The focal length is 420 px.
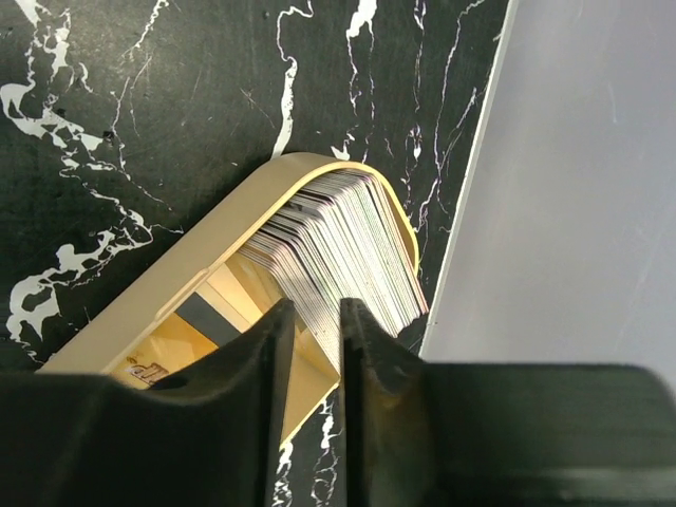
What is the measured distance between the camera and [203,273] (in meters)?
0.15

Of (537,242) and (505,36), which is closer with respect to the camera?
(505,36)

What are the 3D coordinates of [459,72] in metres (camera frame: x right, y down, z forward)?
(0.074, -0.112, 0.251)

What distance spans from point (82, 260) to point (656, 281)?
0.30 meters

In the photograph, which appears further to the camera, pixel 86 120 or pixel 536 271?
pixel 536 271

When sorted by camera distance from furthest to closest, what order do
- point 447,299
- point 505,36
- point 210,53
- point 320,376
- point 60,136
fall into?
point 447,299 → point 505,36 → point 320,376 → point 210,53 → point 60,136

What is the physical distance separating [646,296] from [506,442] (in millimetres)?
276

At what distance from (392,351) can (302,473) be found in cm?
24.0

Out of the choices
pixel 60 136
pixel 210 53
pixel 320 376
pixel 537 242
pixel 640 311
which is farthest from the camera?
pixel 537 242

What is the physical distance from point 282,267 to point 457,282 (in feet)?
0.80

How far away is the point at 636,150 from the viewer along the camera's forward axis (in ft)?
0.81

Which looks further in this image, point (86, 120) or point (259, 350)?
point (86, 120)

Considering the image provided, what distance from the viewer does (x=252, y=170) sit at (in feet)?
0.63

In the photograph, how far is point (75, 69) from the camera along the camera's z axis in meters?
0.14

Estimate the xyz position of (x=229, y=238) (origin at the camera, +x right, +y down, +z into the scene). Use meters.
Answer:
(-0.040, -0.007, 0.152)

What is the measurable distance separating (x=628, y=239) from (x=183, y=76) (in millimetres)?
263

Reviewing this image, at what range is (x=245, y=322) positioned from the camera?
0.21 meters

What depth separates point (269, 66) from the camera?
181mm

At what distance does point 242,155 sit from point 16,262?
0.10 meters

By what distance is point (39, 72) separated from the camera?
0.445 ft

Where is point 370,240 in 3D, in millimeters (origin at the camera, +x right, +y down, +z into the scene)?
(13, -7, 168)

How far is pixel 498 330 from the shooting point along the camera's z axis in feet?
1.08

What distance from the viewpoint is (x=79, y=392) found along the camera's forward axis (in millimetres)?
33
